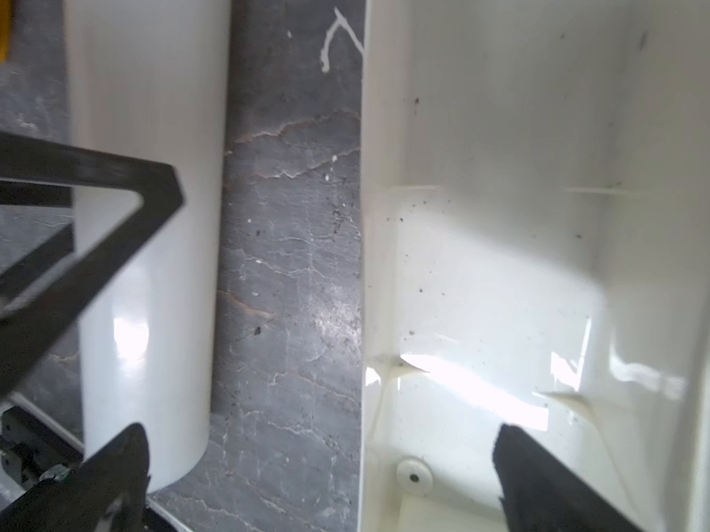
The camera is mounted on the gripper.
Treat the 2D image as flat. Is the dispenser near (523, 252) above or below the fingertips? Above.
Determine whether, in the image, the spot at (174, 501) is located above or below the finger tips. Below.
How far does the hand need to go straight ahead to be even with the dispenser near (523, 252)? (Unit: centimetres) About 7 centimetres.
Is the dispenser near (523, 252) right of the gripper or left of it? Right.
